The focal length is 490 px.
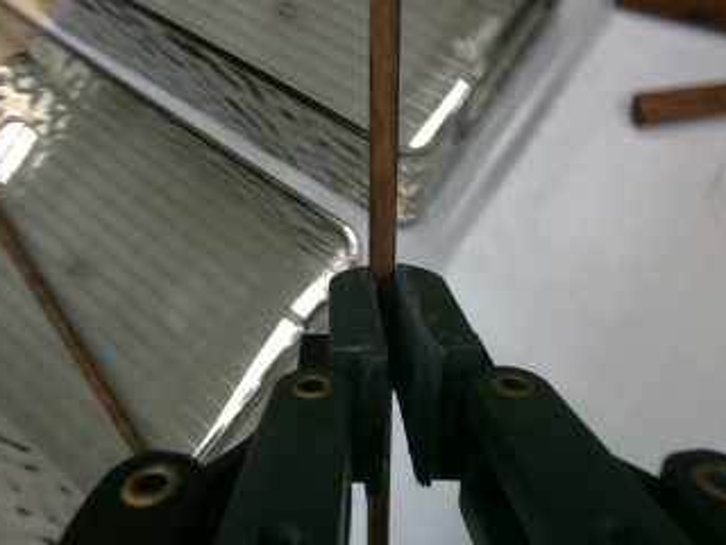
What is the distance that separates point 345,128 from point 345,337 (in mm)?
109

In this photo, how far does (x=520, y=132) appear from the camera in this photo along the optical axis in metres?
0.246

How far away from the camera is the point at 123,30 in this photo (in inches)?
8.75

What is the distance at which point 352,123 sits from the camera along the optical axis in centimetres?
16.7

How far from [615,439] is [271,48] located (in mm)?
254

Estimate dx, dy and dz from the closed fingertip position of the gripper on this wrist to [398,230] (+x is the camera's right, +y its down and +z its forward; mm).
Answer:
(12, -28, 124)

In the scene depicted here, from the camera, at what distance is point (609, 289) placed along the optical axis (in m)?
0.223

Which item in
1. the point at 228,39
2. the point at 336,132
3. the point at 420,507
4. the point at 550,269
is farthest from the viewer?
the point at 228,39

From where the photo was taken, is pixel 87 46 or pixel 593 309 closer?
pixel 593 309

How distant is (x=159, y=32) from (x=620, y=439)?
0.252 m

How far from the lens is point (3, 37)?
266mm

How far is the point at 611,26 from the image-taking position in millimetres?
258

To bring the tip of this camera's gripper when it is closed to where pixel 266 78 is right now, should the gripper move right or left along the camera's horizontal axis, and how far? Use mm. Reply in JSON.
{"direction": "left", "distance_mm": 40}

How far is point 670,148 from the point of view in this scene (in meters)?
0.238

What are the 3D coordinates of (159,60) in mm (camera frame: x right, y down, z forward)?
(-96, -100, 227)

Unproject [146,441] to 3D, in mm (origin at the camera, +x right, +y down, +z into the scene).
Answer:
(-97, 76, 216)

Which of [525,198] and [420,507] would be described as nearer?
[420,507]

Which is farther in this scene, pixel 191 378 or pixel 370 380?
pixel 191 378

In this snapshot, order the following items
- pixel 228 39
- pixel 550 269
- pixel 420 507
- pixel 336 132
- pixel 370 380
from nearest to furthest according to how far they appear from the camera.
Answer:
pixel 370 380, pixel 336 132, pixel 420 507, pixel 550 269, pixel 228 39

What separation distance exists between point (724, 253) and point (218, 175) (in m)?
0.239

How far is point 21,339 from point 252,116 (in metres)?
0.158

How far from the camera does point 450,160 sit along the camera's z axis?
0.219 metres

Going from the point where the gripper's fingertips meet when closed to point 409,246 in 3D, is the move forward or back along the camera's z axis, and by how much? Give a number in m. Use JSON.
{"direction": "forward", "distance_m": 0.121}

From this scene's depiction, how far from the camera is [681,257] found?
22.4cm

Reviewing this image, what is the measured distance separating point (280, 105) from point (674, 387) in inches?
7.83

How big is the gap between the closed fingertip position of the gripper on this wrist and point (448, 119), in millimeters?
85

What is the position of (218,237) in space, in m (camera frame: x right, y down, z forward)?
(-0.071, -0.017, 0.240)
